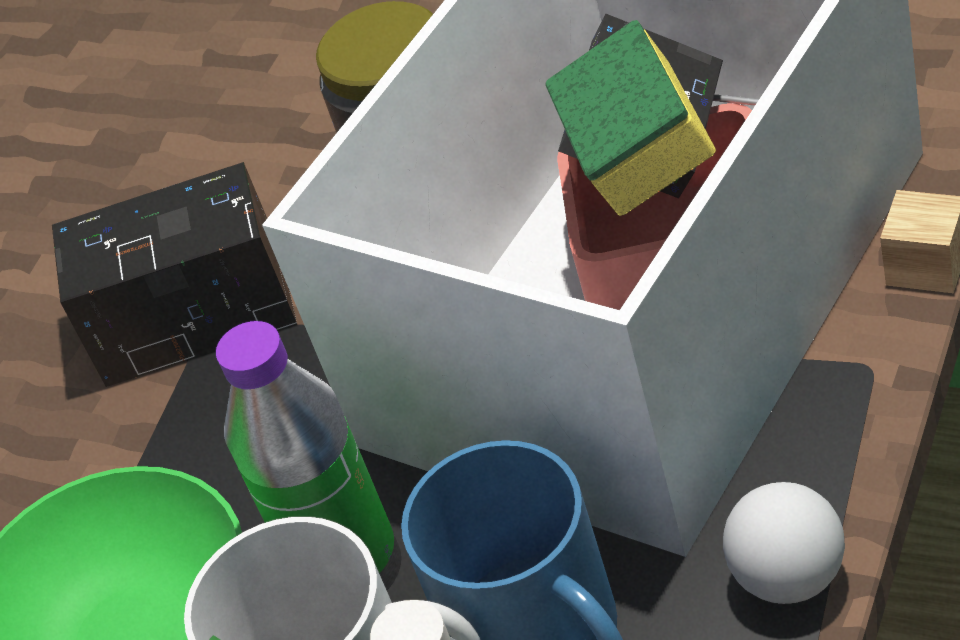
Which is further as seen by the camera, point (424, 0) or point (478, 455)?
point (424, 0)

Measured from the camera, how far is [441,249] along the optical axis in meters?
1.123

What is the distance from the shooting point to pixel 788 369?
1.070 metres

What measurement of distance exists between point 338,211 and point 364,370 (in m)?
0.082

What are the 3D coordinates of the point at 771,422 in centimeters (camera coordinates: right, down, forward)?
(14.9, 5.3, 105.8)

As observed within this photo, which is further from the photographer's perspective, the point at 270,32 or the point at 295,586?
the point at 270,32

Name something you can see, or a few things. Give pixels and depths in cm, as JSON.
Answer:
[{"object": "ball", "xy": [783, 542], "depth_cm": 94.2}, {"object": "block", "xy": [922, 241], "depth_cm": 107.1}]

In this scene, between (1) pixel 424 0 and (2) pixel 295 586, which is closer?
(2) pixel 295 586

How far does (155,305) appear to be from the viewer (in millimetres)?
1150

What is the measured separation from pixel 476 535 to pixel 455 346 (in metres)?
0.097

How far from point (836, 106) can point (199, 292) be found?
0.366 metres

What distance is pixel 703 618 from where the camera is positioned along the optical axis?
0.986 meters

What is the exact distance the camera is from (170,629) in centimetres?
104.9

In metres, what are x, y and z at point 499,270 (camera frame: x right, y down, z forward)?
(0.011, -0.028, 1.174)

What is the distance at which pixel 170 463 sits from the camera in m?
1.133

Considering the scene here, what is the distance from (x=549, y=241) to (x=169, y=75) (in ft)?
1.103

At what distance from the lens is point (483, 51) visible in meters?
1.111

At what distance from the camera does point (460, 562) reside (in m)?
1.009
